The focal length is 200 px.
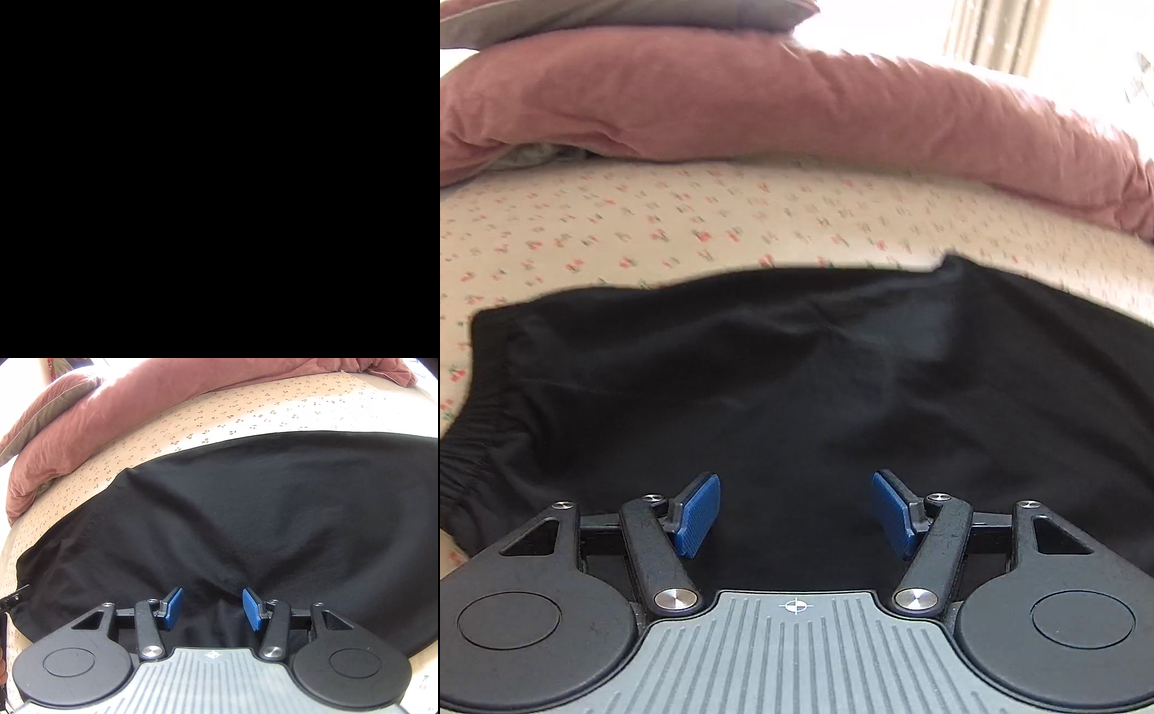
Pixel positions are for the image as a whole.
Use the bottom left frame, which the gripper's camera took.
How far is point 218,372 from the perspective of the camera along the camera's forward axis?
354 mm

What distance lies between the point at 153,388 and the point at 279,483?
410mm

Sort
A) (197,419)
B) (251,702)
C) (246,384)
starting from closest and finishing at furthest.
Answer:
(251,702), (197,419), (246,384)

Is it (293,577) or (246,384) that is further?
(246,384)

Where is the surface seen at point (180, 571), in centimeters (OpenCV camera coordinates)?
(-2.6, 2.0, 15.7)

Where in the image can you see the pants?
(246, 511)

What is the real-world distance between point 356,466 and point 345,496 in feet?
0.141

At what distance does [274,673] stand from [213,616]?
0.094 meters

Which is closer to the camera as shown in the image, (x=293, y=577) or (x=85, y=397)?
(x=293, y=577)

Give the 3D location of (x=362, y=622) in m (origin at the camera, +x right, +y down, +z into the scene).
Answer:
(0.103, 0.053, 0.107)

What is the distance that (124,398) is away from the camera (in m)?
0.352

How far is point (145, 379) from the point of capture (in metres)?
0.332

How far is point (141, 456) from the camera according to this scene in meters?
0.298

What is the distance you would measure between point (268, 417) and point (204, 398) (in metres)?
0.212

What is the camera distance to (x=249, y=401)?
28.3cm

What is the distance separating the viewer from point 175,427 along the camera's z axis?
0.314m

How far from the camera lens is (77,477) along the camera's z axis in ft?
1.279

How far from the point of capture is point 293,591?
0.128 meters
